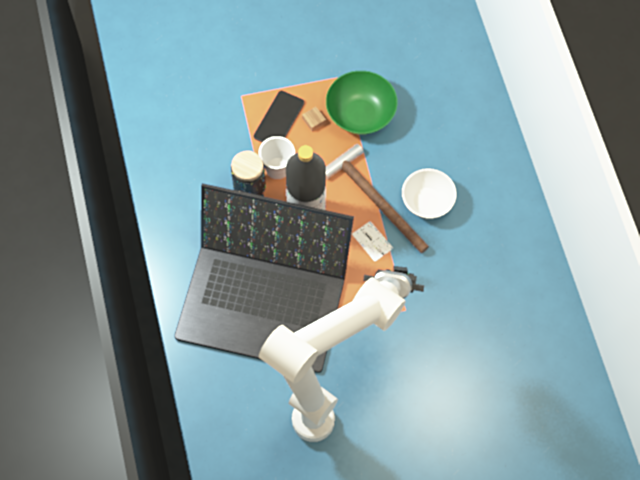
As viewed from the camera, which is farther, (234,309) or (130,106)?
(130,106)

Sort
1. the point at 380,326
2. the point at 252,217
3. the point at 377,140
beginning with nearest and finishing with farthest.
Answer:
the point at 380,326, the point at 252,217, the point at 377,140

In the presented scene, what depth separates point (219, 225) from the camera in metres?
2.832

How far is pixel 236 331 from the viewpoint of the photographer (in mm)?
2824

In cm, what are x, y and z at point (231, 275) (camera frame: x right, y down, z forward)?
(-20.1, 8.1, 287.7)

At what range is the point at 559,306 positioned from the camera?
2.864 meters

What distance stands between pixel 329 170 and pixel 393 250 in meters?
0.243

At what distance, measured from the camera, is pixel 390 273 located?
2487mm

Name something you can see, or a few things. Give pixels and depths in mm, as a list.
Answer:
- cup [276, 156]: 3001 mm

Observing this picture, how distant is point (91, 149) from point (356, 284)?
82.0 cm

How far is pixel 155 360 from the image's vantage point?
3532 millimetres

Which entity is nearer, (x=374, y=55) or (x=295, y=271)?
(x=295, y=271)

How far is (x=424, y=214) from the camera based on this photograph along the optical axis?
2943mm

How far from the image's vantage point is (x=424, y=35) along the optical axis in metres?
3.148

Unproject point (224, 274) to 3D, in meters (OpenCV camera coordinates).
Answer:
(-0.217, 0.078, 2.877)

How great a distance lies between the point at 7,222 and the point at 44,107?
390 millimetres

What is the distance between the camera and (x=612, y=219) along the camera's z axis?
2.539m

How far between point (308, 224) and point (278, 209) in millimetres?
74
